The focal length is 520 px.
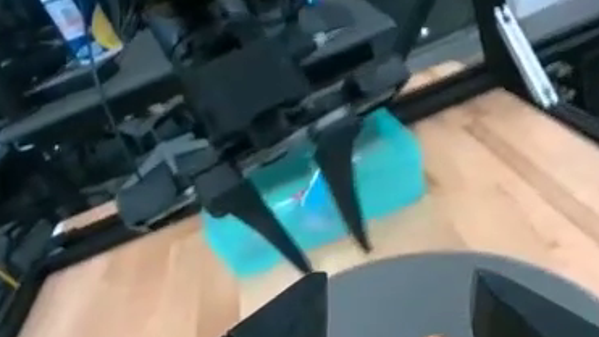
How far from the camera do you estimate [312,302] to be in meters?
0.088

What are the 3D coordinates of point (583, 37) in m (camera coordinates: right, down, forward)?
(0.414, -0.192, 0.733)

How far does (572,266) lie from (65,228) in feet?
2.522

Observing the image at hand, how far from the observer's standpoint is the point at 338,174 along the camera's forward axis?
311 millimetres

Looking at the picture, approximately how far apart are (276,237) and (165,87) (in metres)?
0.784

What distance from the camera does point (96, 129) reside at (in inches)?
41.56

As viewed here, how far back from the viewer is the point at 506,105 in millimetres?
701

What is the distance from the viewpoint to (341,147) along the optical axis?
12.14 inches

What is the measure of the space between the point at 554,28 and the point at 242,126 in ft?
2.266

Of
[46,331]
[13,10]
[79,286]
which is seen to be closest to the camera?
[46,331]

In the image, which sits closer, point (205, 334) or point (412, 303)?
point (412, 303)

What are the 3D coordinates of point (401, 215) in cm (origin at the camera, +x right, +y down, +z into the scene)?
(11.4, 5.2, 57.3)

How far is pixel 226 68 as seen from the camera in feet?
0.947

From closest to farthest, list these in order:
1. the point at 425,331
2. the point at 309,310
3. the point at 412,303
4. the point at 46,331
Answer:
the point at 309,310 < the point at 425,331 < the point at 412,303 < the point at 46,331

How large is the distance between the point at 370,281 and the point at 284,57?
0.934 feet

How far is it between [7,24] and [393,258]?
1.029m

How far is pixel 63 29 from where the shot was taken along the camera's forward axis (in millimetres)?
1286

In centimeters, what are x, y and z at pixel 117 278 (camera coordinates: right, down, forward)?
(-23.5, 14.4, 69.8)

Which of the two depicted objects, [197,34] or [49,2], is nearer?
[197,34]

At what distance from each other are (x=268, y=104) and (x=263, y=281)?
322mm

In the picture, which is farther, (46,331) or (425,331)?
(46,331)

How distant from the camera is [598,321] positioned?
1.170 feet

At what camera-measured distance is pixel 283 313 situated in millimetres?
83
